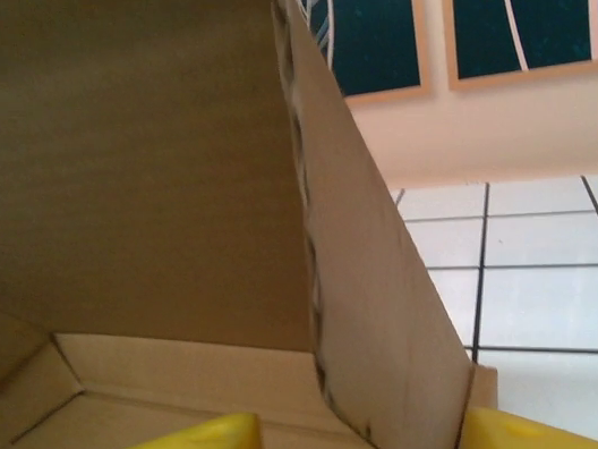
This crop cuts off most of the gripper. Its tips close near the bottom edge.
To line the gripper up with the box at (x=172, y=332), it needs to move 3.9 inches to the left.
The approach depth from the fingertips to the box is about 5.2 inches.
